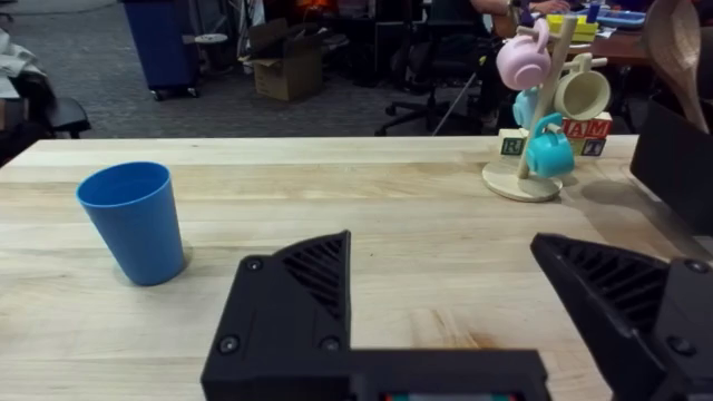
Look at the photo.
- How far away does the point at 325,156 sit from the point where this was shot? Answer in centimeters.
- 61.6 cm
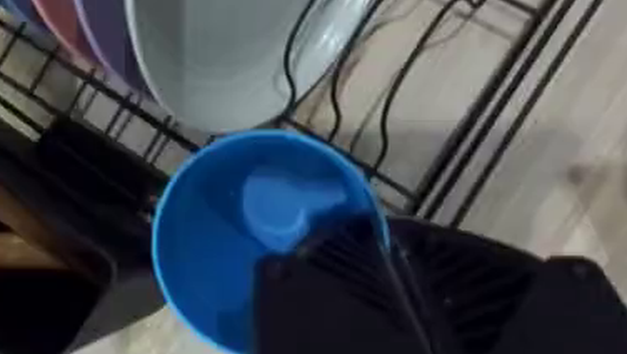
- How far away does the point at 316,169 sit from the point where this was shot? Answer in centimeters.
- 20.0 cm
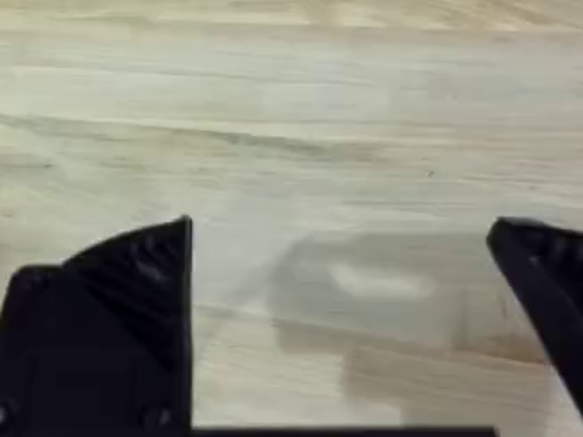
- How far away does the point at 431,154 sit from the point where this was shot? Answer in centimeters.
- 48.9 cm
